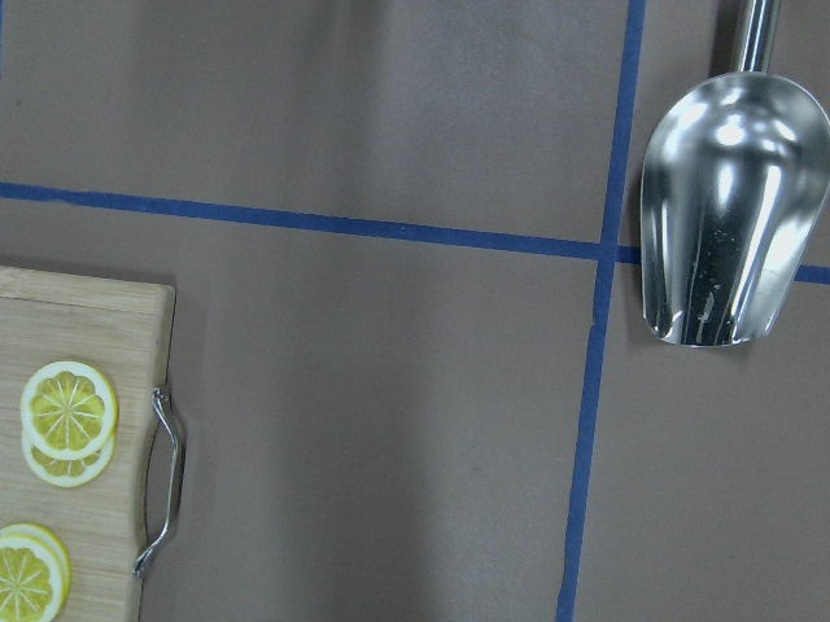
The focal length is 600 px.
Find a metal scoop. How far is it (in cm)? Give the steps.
Position in the image: (726, 206)
Edge pixels: (735, 52), (735, 344)
Span in pixels = 344 - 52 = 292 px
Real span ≈ 15.7 cm
Depth = focal length * real span / span in pixels = 600 * 15.7 / 292 = 32.3 cm
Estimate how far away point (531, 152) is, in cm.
36.1
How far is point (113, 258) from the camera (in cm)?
37.8
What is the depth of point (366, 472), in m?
0.367
